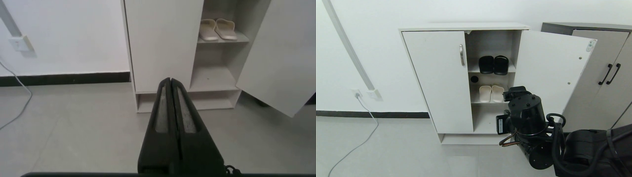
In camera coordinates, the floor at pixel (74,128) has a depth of 0.651 metres.
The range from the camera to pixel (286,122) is 0.671 metres.
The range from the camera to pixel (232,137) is 0.623 metres.
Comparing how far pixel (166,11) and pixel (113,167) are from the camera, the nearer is pixel (166,11).
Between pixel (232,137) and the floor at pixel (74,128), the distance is 0.621 metres.
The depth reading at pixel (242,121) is 0.675 metres.
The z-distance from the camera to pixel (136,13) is 0.422 metres.
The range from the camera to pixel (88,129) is 0.646 metres.
